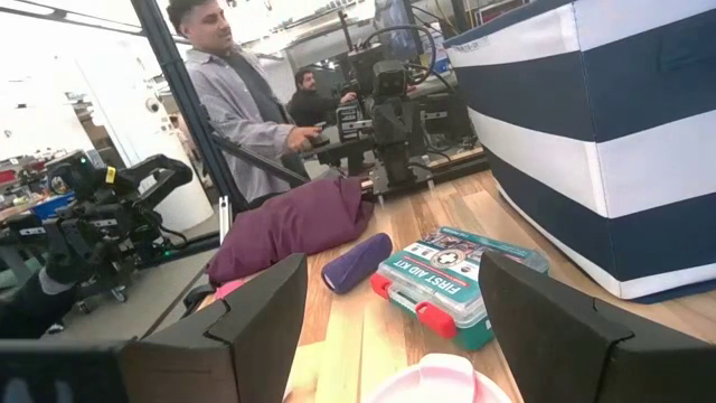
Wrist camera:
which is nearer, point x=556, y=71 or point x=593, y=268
Point x=556, y=71
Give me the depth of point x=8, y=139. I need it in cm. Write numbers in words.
Three hundred thirty-six centimetres
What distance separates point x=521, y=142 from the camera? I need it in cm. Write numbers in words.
Thirty-seven centimetres
